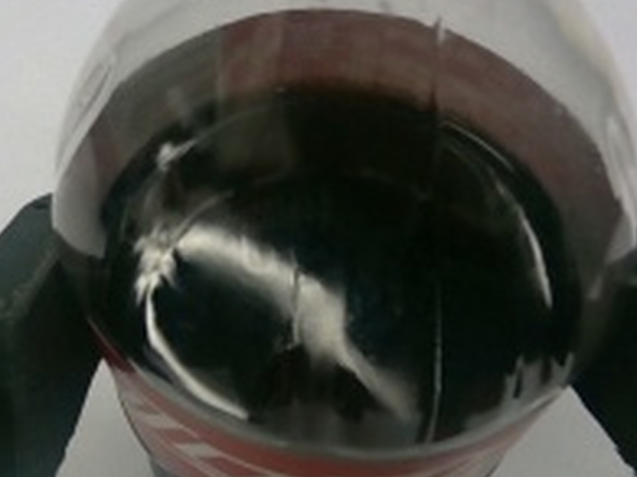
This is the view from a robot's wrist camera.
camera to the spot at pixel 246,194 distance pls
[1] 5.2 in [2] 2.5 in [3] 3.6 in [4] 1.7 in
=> [2]
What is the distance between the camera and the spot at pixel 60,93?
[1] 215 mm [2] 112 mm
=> [1]
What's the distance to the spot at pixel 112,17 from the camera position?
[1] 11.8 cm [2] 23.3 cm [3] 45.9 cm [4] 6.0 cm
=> [2]
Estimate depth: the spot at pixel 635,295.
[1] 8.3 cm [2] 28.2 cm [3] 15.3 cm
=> [1]
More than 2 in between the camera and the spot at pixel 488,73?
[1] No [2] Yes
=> [2]
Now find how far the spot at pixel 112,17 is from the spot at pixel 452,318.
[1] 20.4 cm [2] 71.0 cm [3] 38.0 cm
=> [1]
